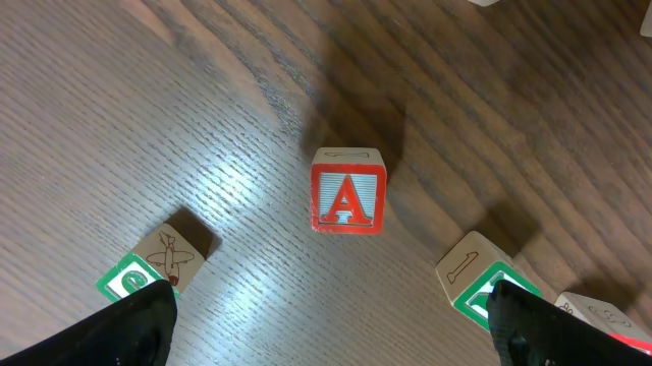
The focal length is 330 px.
Distance from the claw tips to the block seen at (347, 169) is estimated at 5.3cm.
Distance from the claw tips to the cube seen at (592, 310) is estimated at 15.1cm.
